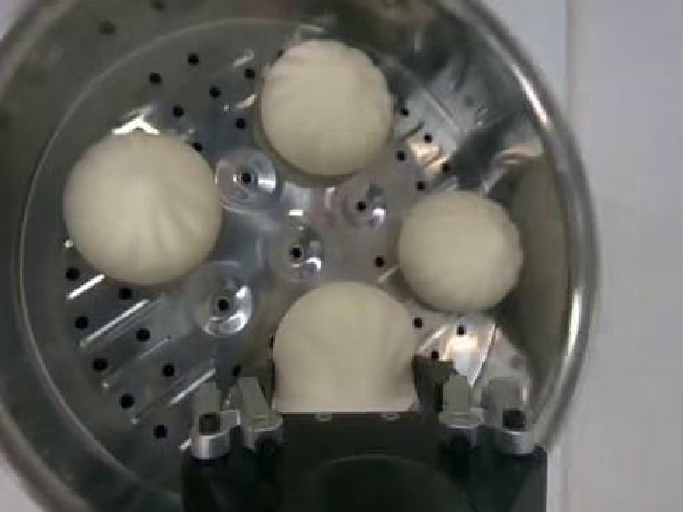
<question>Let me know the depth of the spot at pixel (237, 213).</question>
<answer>26.9 centimetres</answer>
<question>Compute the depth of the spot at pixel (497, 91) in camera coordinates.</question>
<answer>28.5 centimetres</answer>
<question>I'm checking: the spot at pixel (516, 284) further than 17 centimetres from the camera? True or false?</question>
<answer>true</answer>
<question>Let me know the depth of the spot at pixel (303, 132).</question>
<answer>26.2 centimetres</answer>
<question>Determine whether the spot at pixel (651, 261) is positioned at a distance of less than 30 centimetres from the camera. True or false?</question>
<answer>false</answer>
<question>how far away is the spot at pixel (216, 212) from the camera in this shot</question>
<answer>23.9 centimetres</answer>
